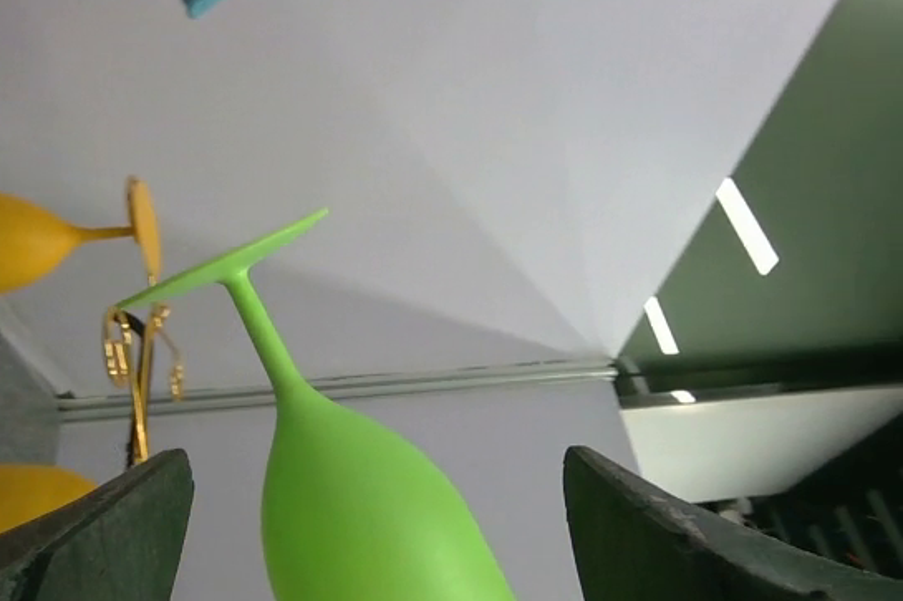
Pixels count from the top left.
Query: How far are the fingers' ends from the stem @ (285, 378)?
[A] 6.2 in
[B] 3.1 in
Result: B
